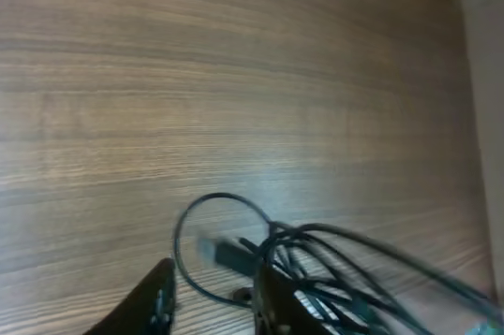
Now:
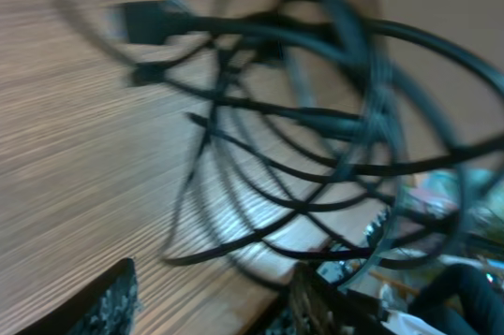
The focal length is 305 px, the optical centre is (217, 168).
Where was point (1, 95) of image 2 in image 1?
[188, 138]
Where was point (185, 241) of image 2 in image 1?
hidden
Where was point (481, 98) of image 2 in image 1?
out of view
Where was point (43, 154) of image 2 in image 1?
[198, 183]
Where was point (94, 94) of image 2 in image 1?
[240, 152]
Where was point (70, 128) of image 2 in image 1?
[219, 171]
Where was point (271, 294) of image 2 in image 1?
out of view
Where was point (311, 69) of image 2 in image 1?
[402, 177]
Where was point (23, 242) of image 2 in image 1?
[168, 239]
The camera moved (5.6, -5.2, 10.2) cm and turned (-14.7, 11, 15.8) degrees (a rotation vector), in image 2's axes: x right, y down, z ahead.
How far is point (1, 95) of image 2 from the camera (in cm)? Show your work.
Match in image 1: (188, 138)
Lens distortion: small
Corrected for the turn = (188, 138) rotated by (14.7, -11, -15.8) degrees = (105, 72)
Disparity in x = 105 - 1 = 104 px
Pixels from centre = 105 - 217 = -112 px
Depth = (focal length * move right - pixels from centre * move ahead) / disparity = (305 * 5.6 - (-112) * 10.2) / 104 = (1708 - (-1142.4)) / 104 = 2850.4 / 104 = 27.4 cm
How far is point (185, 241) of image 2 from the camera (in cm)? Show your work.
Match in image 1: hidden, so can't triangulate
Estimated depth ≈ 37.9 cm
